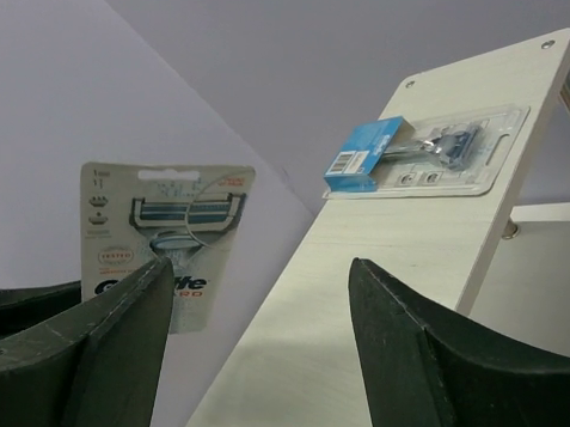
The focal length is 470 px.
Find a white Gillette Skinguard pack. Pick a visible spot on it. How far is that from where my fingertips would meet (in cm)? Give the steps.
Where the fingertips would meet: at (252, 260), depth ~ 14.9 cm
White Gillette Skinguard pack: at (142, 213), depth ~ 28.7 cm
Forward = object depth - fingertip depth = 28.7 - 14.9 = 13.8 cm
Right of the fingertips ~ -7.0 cm
Down from the fingertips ~ -1.1 cm
Straight-line distance = sqrt(forward**2 + right**2 + down**2) = sqrt(13.8**2 + (-7.0)**2 + (-1.1)**2) = 15.5 cm
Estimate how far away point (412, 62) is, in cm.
67.6
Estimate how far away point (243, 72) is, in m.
0.89
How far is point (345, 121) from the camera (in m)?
0.85
